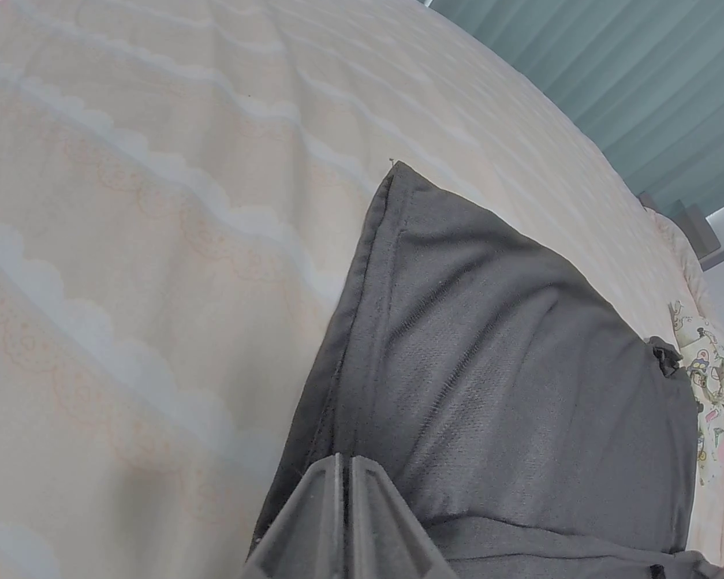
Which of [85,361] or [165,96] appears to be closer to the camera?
[85,361]

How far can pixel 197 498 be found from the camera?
0.246ft

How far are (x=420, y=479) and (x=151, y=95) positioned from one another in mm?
247

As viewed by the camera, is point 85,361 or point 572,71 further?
point 572,71

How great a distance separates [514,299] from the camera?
0.180 meters

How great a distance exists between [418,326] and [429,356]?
15 mm

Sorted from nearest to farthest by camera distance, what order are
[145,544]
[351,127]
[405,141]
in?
[145,544] < [351,127] < [405,141]

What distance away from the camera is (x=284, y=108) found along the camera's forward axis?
0.175 metres

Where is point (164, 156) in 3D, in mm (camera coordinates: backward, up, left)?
(-124, 67, 96)

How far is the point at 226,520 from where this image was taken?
75mm

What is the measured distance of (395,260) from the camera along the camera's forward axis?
0.496 ft

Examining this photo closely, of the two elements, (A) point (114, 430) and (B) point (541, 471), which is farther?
(B) point (541, 471)

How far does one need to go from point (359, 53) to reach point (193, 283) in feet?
1.043

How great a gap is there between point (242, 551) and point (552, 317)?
0.746 ft

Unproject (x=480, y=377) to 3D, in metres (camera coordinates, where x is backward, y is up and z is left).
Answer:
(-0.141, -0.043, -0.059)

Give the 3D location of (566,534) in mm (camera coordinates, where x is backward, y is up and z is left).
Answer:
(-122, -140, -122)

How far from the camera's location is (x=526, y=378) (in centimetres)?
15.9

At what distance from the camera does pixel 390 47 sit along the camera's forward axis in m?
0.338

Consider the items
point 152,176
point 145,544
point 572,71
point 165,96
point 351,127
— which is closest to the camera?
point 145,544

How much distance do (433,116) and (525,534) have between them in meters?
0.334

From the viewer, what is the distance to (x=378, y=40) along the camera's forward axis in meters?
0.337

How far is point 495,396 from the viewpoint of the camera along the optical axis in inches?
5.47

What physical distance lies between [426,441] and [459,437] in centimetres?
1.8
